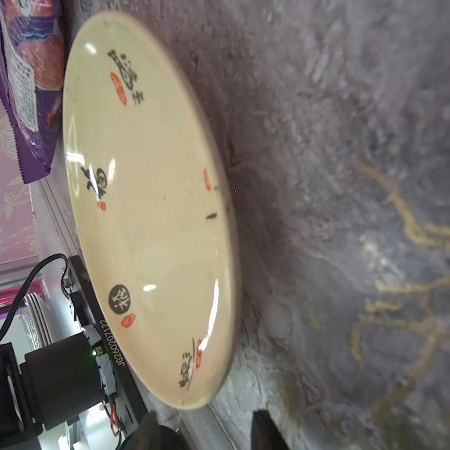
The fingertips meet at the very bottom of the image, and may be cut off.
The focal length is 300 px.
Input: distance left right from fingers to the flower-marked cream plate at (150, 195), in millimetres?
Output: 23 to the left
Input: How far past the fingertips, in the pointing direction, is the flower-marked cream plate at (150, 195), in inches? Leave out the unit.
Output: 2.8
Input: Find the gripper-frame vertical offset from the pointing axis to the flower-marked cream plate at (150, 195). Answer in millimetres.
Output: 50 up
